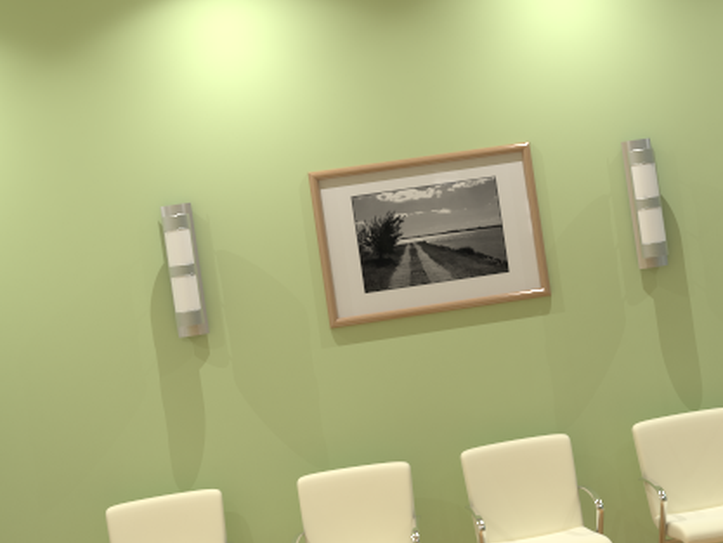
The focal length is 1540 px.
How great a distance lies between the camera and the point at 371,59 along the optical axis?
686 cm

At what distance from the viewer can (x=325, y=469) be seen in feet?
22.6

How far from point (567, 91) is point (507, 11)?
1.48ft

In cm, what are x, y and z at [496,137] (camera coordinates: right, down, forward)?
(61, -60, 687)

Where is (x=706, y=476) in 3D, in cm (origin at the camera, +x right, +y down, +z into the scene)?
(151, 90, 669)

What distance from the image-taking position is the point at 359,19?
6.85 m

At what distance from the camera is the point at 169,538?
6.70m

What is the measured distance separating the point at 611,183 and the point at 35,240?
2.56m

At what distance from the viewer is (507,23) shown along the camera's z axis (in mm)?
6856

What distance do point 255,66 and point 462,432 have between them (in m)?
1.87

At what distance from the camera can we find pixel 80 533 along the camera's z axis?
689 centimetres

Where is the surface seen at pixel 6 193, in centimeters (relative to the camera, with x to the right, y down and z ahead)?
(-154, -34, 686)

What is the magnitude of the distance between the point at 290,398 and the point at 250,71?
1.45 metres

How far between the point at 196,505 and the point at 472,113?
2093 mm

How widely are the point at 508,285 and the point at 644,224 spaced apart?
2.18ft

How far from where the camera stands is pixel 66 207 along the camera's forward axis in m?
6.86

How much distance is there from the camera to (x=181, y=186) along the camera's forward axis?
22.5 ft

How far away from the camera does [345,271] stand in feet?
22.6
